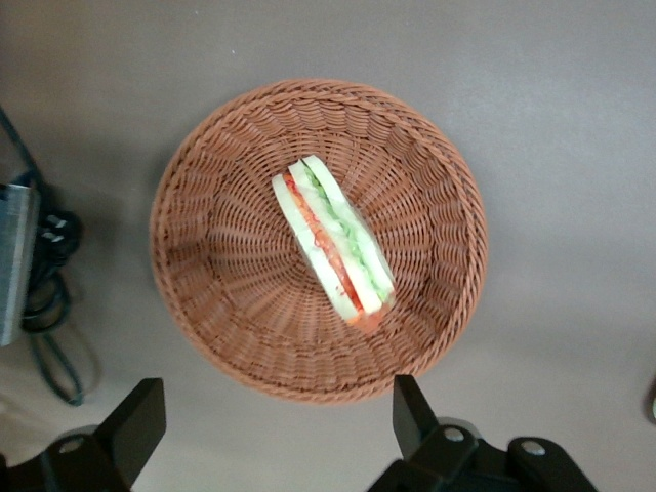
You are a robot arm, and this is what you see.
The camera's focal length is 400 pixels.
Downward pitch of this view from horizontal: 74°
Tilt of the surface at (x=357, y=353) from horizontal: 56°
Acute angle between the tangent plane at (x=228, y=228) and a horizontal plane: 6°
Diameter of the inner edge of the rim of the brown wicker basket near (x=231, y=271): 273 millimetres
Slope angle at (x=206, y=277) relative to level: 60°
